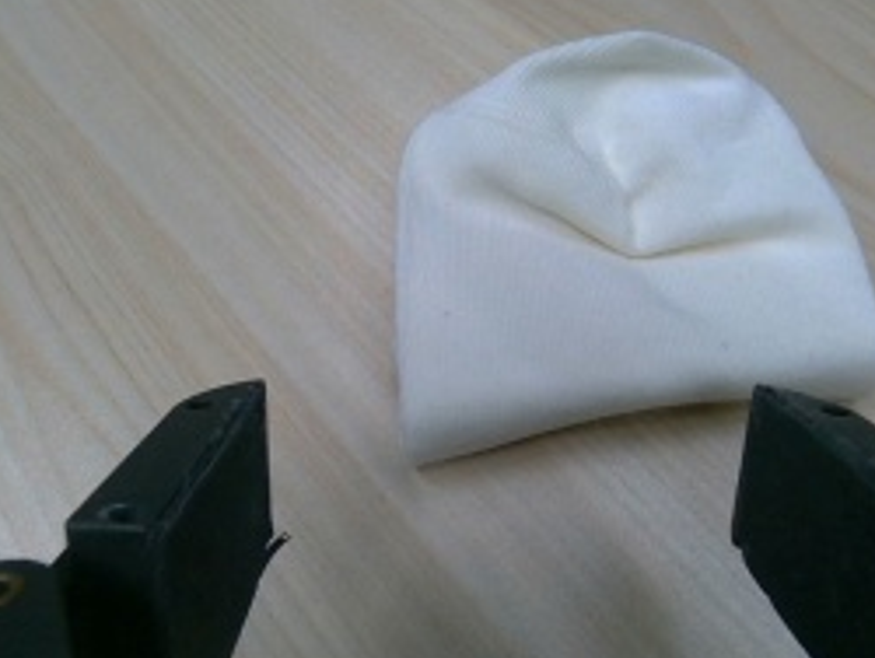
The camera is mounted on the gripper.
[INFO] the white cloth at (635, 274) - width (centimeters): 8.1
